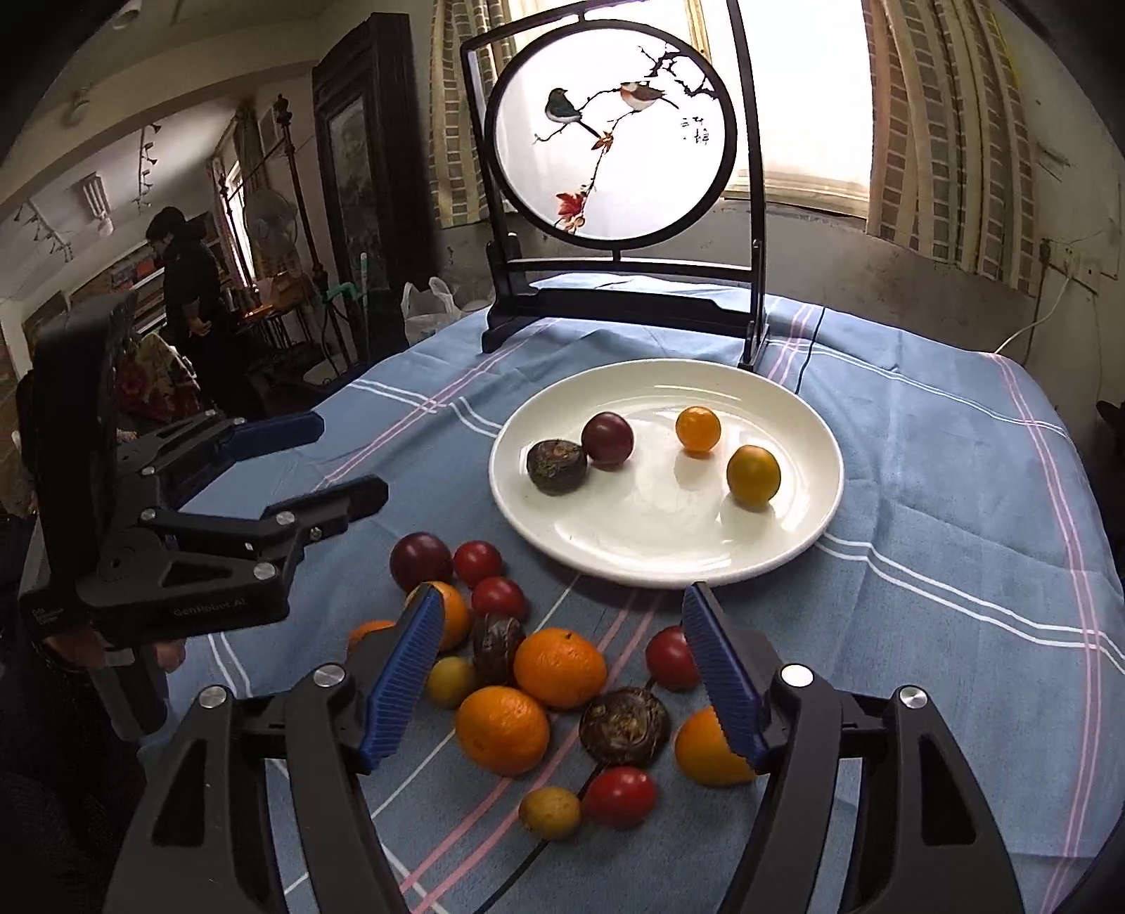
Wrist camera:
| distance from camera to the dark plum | 310 mm |
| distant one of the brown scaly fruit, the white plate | The brown scaly fruit |
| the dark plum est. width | 37 mm |
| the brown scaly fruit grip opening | 43 mm |
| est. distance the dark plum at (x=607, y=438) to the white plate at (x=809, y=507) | 150 mm |
